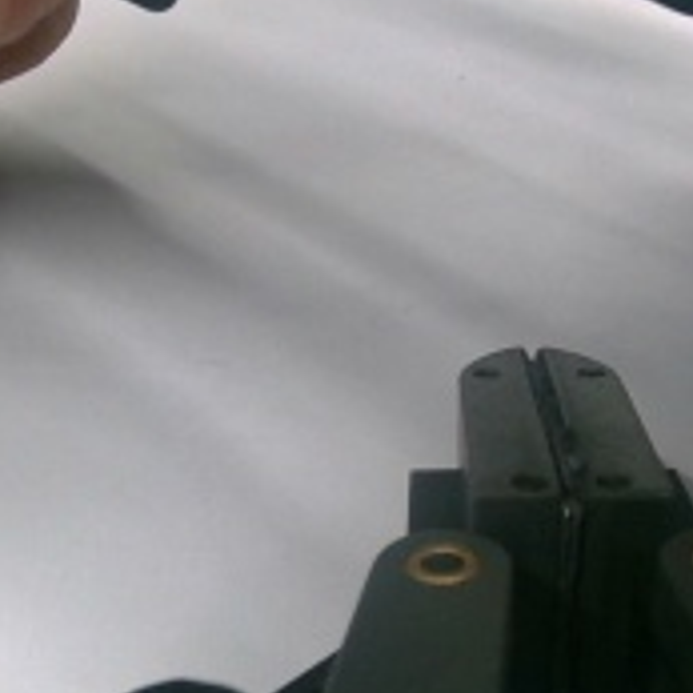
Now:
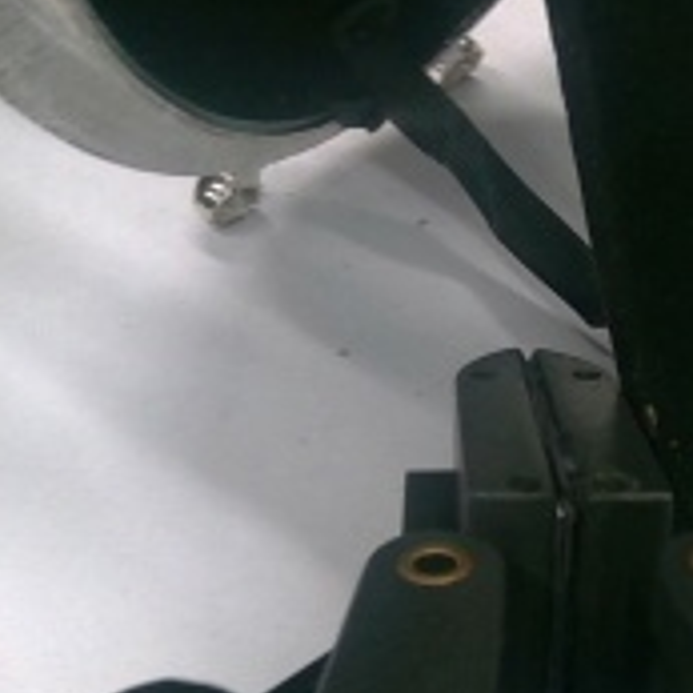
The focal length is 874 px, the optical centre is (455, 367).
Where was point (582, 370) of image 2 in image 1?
on the gripper
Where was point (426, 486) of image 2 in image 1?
on the gripper
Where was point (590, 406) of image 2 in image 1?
on the gripper
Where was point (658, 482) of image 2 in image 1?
on the gripper
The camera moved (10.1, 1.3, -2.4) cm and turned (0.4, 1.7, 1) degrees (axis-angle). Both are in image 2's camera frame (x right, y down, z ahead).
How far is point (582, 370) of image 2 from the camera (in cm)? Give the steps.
In image 1: it moves with the camera, so can't triangulate
Depth by eye: about 9.7 cm
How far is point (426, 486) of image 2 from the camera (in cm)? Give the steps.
In image 1: it moves with the camera, so can't triangulate
Depth by eye: about 8.6 cm
